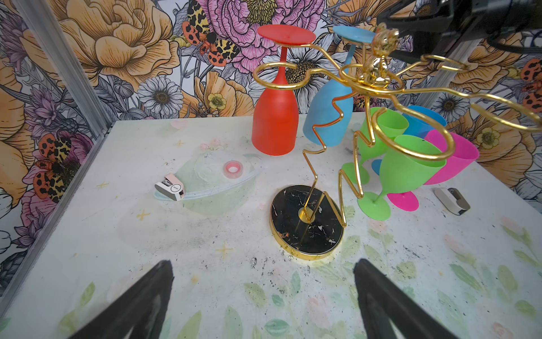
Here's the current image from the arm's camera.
To get the tape roll closer to the gripper, should someone slide it right or left in the camera image?
Right.

Judging by the camera image, is 'the gripper is not to the right of the tape roll' true or false?
False.

